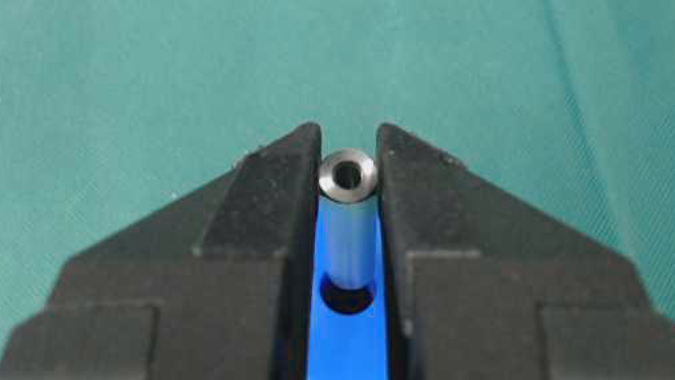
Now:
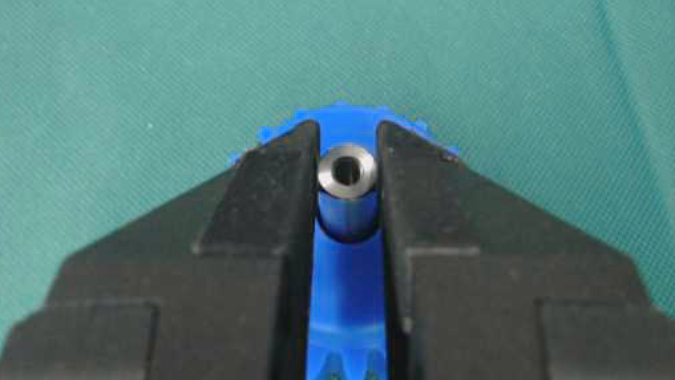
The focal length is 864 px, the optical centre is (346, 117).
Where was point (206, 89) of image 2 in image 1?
[223, 163]
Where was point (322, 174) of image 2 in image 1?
moved
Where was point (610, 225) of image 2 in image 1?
hidden
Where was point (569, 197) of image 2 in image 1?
hidden
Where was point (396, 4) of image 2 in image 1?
[389, 86]
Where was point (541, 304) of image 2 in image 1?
on the gripper
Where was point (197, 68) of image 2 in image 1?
[215, 144]
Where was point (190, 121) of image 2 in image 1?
hidden
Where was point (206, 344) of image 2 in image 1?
on the gripper
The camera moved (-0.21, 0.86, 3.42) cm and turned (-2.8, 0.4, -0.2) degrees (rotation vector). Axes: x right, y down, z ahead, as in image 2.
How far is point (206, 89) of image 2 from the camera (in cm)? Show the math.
Match in image 1: (223, 163)
Lens distortion: small
Corrected for the turn = (223, 163) rotated by (2.8, -0.4, 0.2) degrees = (217, 120)
Shift in y = 120 - 89 = 31 px
Pixels from centre = 120 - 117 = 3 px
Depth = (focal length * move down - pixels from centre * move ahead) / shift = (864 * 0.86 - 3 * 3.42) / 31 = (743.04 - 10.26) / 31 = 732.78 / 31 = 23.6 cm
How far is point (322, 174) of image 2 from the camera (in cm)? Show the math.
Match in image 1: it moved, so can't triangulate
Estimated depth ≈ 14.2 cm
